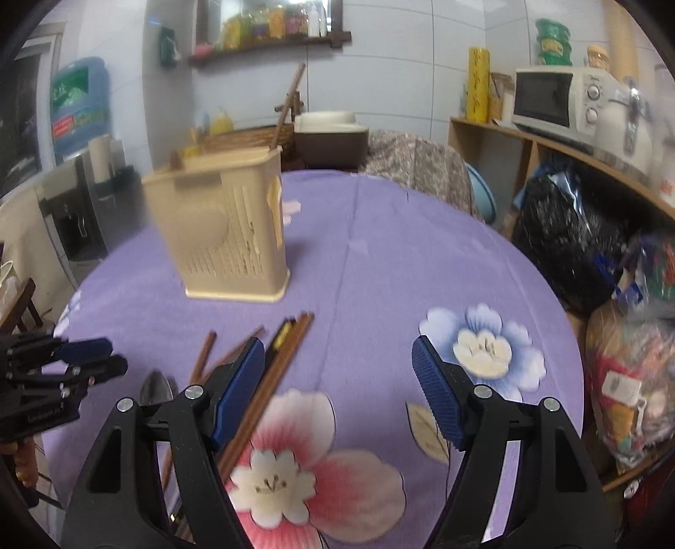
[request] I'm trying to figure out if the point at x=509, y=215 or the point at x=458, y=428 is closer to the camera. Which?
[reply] the point at x=458, y=428
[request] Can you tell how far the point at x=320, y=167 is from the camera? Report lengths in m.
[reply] 0.758 meters
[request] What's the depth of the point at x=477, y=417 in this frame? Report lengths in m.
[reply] 0.064 meters
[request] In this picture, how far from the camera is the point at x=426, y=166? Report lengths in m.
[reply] 0.742 meters
